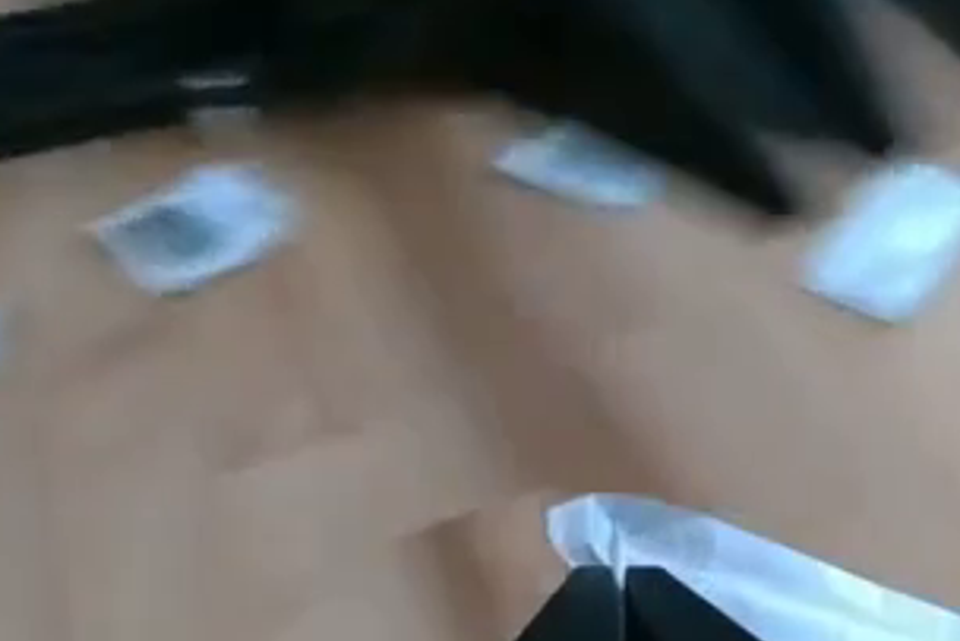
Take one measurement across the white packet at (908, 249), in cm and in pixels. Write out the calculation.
Actual size: about 4.8 cm
Endpoints: (848, 199), (945, 280)
Apparent size = sqrt((945 - 848)^2 + (280 - 199)^2) = 126 px
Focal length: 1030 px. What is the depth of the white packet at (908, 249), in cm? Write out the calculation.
Depth = focal length * actual size / apparent size = 1030 * 4.8 / 126 = 39.2 cm
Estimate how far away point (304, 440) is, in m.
0.308
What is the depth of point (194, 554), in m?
0.283
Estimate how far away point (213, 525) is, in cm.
28.9
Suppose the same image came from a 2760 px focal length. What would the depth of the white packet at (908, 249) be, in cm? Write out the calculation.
Depth = focal length * actual size / apparent size = 2760 * 4.8 / 126 = 105.1 cm
